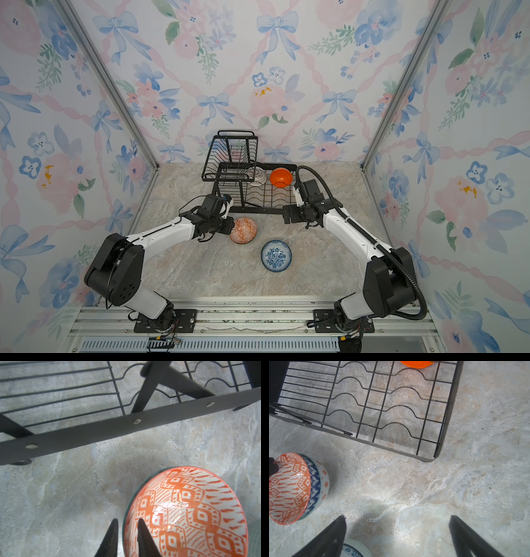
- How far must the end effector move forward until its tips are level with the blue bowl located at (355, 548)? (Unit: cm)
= 3.7
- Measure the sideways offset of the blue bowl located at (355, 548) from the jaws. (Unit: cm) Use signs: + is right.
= -7.3
